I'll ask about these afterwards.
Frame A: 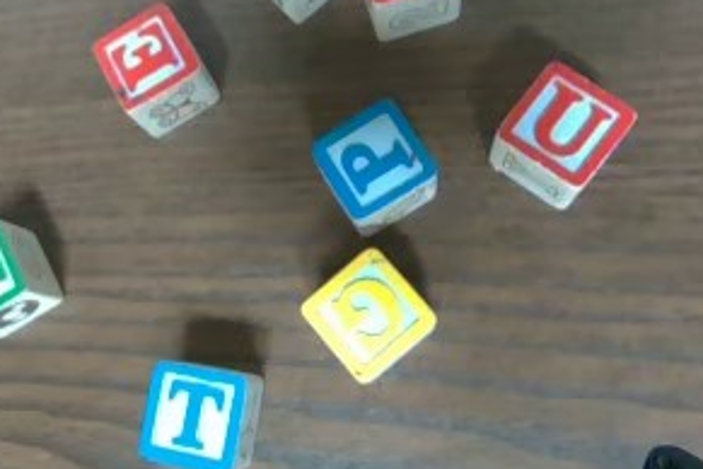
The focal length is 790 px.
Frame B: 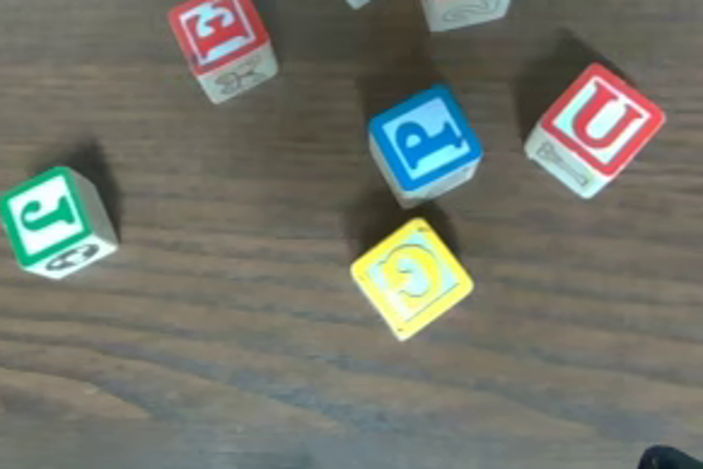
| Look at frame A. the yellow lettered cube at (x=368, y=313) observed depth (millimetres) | 235 |
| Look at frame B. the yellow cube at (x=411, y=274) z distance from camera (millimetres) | 259 |
